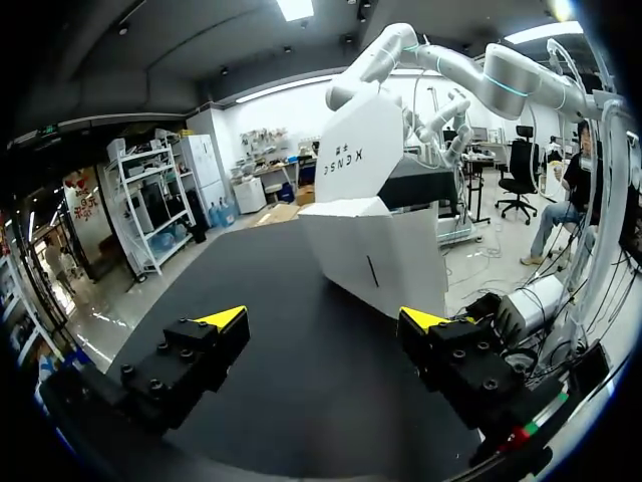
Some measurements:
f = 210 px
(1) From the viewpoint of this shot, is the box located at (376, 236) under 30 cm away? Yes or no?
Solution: Yes
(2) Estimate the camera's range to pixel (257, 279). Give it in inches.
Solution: Approximately 19.5 in
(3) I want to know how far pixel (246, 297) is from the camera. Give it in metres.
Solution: Approximately 0.435 m
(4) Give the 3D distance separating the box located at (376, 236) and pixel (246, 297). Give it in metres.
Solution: Approximately 0.349 m
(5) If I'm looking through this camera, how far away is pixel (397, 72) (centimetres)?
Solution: Approximately 355.8 cm
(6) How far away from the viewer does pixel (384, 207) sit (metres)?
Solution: Approximately 0.221 m
